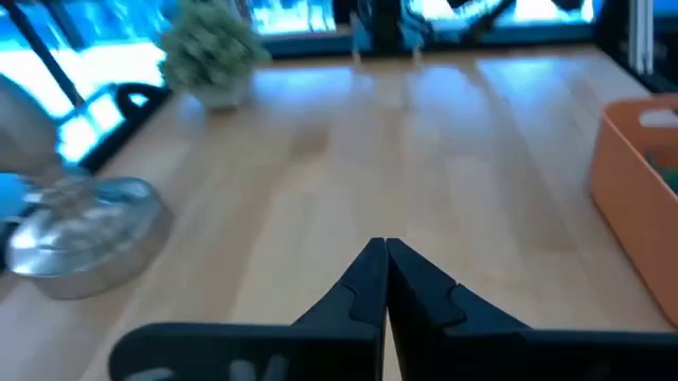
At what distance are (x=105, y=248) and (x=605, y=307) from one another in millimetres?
398

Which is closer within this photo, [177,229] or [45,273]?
[45,273]

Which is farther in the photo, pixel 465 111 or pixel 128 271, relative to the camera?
pixel 465 111

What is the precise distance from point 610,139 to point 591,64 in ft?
1.138

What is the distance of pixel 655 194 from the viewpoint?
22.6 centimetres

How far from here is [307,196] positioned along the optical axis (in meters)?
0.364

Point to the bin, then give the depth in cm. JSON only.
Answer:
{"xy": [636, 181], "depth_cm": 24.6}

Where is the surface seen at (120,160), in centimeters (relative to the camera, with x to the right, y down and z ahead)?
(-29.1, -4.5, 44.6)

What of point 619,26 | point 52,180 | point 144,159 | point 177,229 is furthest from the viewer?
point 619,26

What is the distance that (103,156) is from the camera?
0.442m

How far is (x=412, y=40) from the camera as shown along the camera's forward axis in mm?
600

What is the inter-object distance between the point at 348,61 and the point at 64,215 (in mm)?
482

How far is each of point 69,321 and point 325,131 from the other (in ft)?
1.068

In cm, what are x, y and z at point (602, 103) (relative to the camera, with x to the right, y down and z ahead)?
(34.2, -12.0, 44.6)

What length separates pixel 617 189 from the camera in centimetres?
27.3

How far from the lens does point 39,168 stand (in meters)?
0.262

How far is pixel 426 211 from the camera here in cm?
33.3

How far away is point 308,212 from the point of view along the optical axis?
1.135 feet
